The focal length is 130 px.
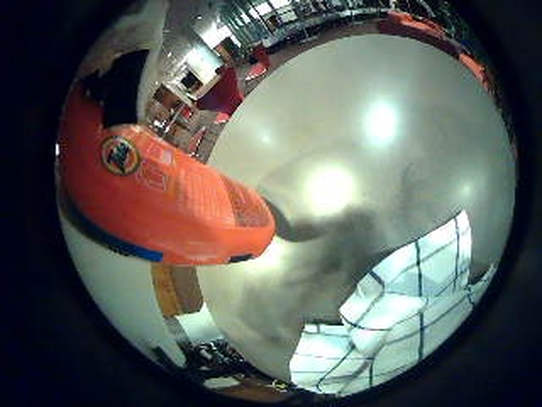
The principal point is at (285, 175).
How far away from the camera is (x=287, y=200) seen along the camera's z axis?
16.7cm

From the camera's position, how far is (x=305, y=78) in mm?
274

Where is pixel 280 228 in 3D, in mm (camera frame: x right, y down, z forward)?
(-9, 72, 154)

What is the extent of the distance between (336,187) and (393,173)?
0.230 feet

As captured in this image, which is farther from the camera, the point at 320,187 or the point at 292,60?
the point at 292,60

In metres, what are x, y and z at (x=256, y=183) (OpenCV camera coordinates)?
(-0.050, 0.020, 0.203)

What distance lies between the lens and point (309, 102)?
228 millimetres

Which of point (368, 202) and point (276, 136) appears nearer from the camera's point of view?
point (368, 202)

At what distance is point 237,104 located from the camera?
4.090ft

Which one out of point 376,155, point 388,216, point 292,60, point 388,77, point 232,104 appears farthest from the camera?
point 232,104

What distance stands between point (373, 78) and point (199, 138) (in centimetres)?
210.8

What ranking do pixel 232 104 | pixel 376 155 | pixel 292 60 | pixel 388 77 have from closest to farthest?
pixel 376 155 → pixel 388 77 → pixel 292 60 → pixel 232 104

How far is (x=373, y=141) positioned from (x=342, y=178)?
65 mm

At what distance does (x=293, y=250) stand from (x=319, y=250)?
0.030 metres

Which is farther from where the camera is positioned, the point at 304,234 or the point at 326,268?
the point at 304,234

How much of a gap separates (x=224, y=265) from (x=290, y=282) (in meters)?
0.116

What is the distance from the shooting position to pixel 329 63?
0.863ft

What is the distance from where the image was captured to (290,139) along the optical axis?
20.9cm

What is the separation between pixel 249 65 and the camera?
129.95 inches

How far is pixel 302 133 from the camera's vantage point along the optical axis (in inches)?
8.02

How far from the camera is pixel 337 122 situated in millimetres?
180

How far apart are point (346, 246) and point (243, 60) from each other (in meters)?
5.386

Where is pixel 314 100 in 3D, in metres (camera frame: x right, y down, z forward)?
(0.051, -0.135, 0.224)
